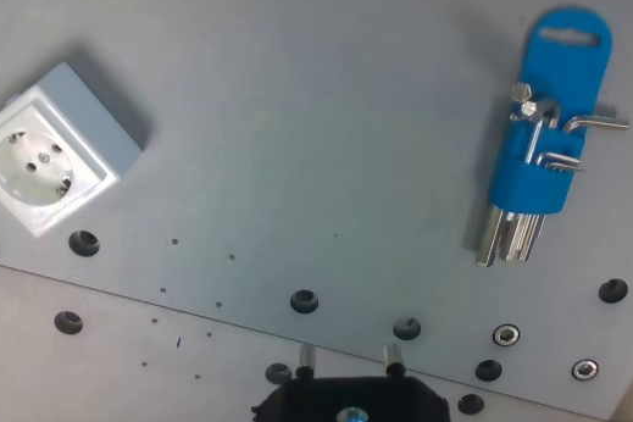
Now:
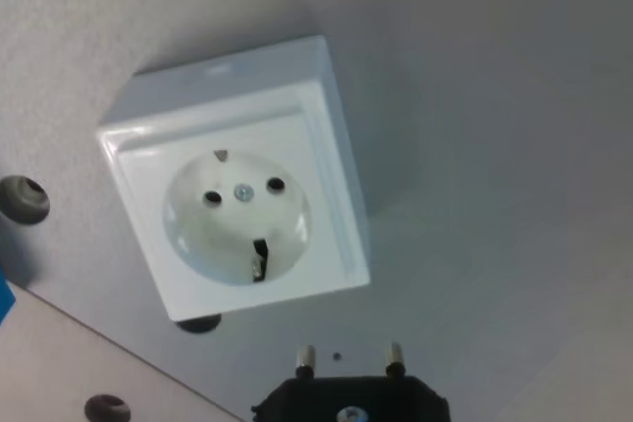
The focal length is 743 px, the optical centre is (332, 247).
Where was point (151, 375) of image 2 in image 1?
[80, 291]
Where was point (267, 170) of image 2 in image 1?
[48, 141]
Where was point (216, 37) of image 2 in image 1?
[14, 84]
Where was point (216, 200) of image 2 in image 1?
[33, 167]
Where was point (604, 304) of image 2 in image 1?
[305, 151]
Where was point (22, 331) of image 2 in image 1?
[0, 289]
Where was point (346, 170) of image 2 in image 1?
[84, 125]
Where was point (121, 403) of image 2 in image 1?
[77, 317]
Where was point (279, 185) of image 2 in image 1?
[59, 148]
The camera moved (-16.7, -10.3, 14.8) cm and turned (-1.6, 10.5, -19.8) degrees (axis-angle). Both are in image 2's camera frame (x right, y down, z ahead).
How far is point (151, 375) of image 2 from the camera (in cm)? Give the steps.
Match in image 1: (80, 291)
Lens distortion: small
Corrected for the turn = (80, 291) rotated by (1.6, -10.5, 19.8) degrees = (-78, 153)
Parallax in x = -78 - 151 = -229 px
Pixels from centre = -78 - 332 = -410 px
Depth = (focal length * move right - pixels from centre * move ahead) / parallax = (743 * (-16.7) - (-410) * 14.8) / (-229) = (-12408.1 - (-6068)) / (-229) = -6340.1 / (-229) = 27.7 cm
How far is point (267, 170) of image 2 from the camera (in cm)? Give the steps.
Match in image 1: (48, 141)
Lens distortion: small
Corrected for the turn = (48, 141) rotated by (1.6, -10.5, 19.8) degrees = (-57, -14)
Parallax in x = -57 - 267 = -324 px
Pixels from centre = -57 - 332 = -389 px
Depth = (focal length * move right - pixels from centre * move ahead) / parallax = (743 * (-16.7) - (-389) * 14.8) / (-324) = (-12408.1 - (-5757.2)) / (-324) = -6650.9 / (-324) = 20.5 cm
